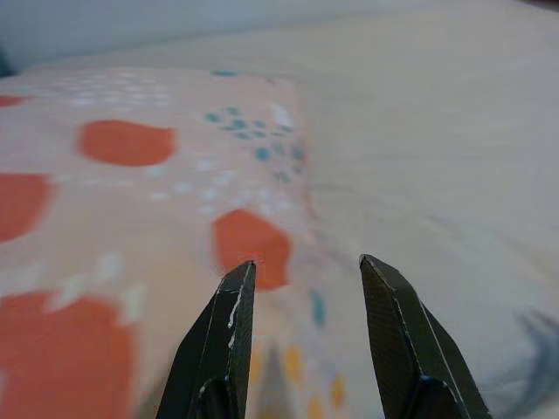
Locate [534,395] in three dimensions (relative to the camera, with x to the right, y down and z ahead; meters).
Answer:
(0.190, 0.141, 0.265)

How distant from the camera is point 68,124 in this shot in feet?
0.78

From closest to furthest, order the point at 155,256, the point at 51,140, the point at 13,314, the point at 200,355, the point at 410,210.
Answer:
the point at 200,355
the point at 13,314
the point at 155,256
the point at 51,140
the point at 410,210

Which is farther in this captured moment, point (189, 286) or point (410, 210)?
point (410, 210)

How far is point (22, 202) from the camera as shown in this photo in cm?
17.1

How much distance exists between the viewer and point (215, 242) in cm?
18.2

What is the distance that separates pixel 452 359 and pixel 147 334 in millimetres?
107

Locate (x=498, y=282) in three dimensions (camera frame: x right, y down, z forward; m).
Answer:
(0.182, 0.062, 0.296)

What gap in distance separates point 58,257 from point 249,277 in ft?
0.31

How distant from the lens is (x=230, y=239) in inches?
7.46

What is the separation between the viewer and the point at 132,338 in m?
0.13

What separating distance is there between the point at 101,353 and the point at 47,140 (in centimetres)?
15.5

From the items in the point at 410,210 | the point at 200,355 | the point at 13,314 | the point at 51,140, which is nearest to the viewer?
the point at 200,355

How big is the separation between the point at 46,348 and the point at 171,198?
0.09 meters

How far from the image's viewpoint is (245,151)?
0.868 ft

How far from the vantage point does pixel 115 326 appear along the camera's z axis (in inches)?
5.23

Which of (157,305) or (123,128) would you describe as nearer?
(157,305)

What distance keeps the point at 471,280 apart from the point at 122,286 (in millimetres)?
275

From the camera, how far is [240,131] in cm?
29.4

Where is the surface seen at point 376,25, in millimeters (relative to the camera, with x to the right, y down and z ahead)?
(221, -427, 823)

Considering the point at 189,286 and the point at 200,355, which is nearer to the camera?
the point at 200,355

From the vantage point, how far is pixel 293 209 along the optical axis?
0.25m
